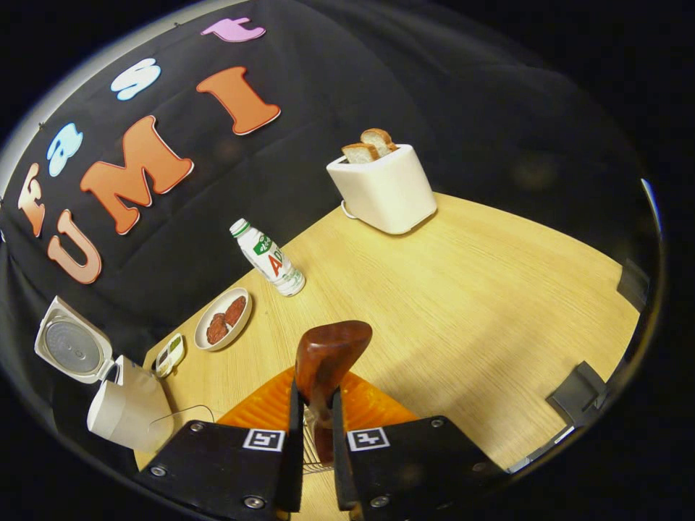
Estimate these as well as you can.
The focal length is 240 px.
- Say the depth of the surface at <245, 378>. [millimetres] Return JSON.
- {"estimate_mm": 334}
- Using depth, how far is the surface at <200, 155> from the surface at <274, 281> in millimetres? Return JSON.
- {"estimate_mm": 502}
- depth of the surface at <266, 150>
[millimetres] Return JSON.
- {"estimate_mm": 598}
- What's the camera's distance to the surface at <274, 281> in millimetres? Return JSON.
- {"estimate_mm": 428}
